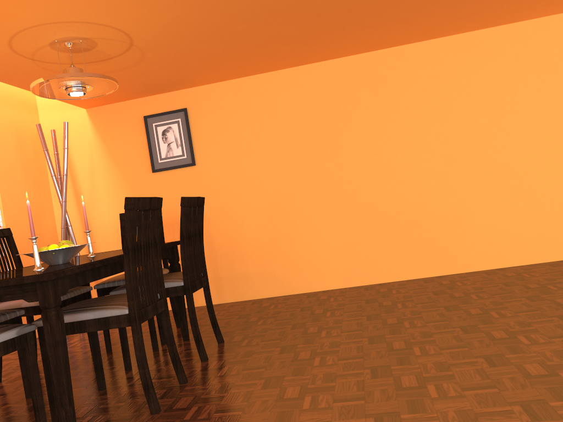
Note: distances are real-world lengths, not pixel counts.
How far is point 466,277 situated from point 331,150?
1.32 meters

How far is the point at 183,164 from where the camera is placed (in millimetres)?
3840

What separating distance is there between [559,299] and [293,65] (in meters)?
2.35

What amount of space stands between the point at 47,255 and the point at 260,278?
6.19ft

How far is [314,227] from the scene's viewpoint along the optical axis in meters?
3.71

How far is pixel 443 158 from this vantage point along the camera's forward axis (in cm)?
355

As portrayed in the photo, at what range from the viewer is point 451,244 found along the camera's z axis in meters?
3.56

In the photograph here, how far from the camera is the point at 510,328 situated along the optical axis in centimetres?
213

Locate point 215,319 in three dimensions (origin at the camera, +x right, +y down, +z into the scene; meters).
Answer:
(-0.36, 0.59, 2.64)

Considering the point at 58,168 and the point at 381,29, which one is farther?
the point at 58,168

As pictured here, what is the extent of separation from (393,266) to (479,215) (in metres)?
0.71

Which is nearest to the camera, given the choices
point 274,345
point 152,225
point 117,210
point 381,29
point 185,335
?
point 152,225

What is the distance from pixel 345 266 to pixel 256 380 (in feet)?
6.02

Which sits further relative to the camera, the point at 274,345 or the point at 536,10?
the point at 536,10

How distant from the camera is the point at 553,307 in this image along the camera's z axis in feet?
7.67

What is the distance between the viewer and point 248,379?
78.5 inches

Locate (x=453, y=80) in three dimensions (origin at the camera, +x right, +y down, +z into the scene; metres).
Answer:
(1.24, -0.94, 3.53)

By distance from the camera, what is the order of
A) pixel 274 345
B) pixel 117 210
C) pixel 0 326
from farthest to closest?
1. pixel 117 210
2. pixel 274 345
3. pixel 0 326

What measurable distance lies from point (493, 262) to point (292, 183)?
158cm

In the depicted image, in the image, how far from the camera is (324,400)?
167 cm

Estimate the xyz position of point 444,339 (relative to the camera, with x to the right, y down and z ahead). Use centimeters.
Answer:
(71, 56, 211)

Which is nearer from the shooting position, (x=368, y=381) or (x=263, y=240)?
(x=368, y=381)

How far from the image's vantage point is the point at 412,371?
5.91 ft
